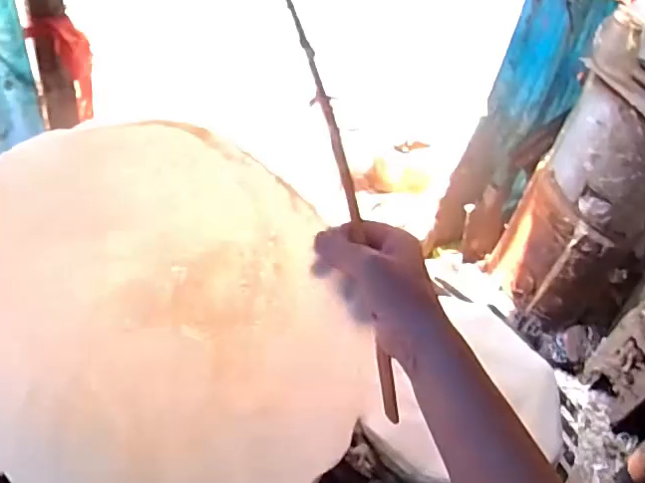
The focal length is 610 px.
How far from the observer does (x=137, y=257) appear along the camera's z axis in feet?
1.486

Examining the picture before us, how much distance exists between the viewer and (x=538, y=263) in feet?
6.090

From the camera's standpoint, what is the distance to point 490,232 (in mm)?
2128

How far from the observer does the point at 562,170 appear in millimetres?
1659

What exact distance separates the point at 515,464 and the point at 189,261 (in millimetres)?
281

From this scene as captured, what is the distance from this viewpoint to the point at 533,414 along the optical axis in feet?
2.892

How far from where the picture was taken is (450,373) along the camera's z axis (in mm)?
419

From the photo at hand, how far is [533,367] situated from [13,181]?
81.7cm

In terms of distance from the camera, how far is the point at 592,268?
1.800 metres

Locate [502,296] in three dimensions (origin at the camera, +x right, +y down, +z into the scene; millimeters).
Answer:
(622, 154, 2029)

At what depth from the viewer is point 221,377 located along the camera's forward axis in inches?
18.28

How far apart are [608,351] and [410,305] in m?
1.563

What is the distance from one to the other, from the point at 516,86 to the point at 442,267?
68.8 cm

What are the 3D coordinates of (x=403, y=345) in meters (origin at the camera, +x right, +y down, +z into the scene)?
(0.059, 0.071, 0.434)

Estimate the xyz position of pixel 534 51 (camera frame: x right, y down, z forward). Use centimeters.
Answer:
(63.5, -55.1, 162.3)

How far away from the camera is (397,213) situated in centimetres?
255.8
